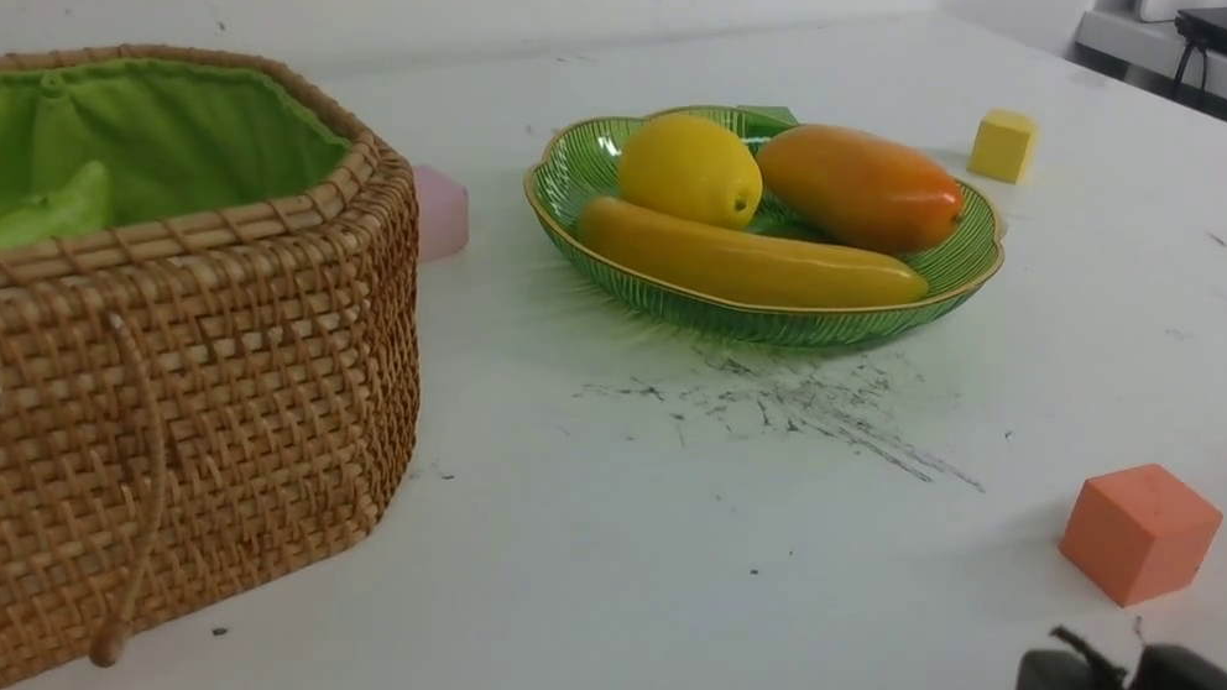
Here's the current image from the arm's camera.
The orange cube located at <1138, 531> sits 39.9cm from the camera.
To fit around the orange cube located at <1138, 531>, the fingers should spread 5.3cm.
